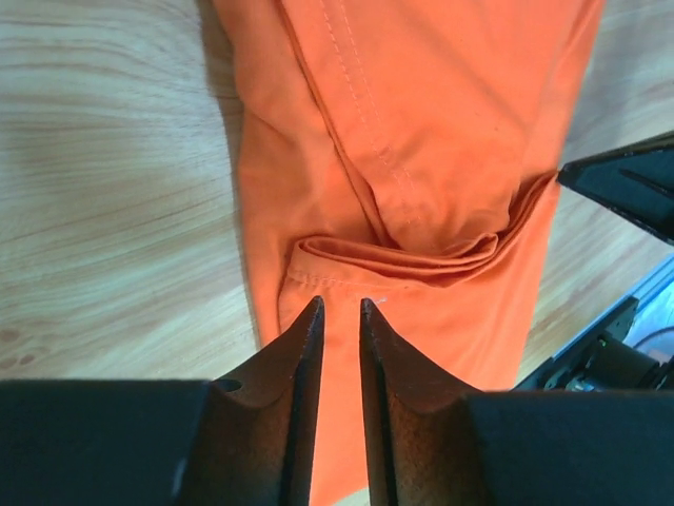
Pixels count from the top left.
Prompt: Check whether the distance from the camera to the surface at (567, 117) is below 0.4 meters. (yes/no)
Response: Yes.

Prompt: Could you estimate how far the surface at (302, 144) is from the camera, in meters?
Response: 0.150 meters.

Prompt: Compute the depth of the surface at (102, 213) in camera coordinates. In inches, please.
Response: 5.4 inches.

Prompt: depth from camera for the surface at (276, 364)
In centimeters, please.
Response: 8.8 centimeters.

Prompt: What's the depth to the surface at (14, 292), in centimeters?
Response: 13.0 centimeters.

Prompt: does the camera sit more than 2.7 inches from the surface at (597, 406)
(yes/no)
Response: No.

